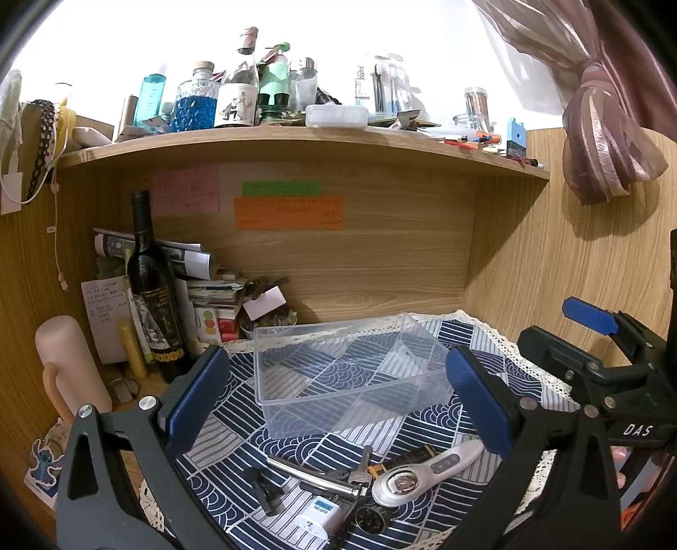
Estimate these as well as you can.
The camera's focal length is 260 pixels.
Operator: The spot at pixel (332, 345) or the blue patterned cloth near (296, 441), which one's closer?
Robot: The blue patterned cloth near (296, 441), by the look of it.
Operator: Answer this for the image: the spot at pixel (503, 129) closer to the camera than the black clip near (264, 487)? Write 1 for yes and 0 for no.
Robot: 0
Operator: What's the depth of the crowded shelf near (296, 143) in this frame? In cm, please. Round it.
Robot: 27 cm.
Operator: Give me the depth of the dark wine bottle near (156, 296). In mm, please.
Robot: It's 283 mm away.
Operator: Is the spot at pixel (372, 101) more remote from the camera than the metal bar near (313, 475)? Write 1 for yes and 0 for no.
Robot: 1
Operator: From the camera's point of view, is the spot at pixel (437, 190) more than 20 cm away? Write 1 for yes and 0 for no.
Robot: 1
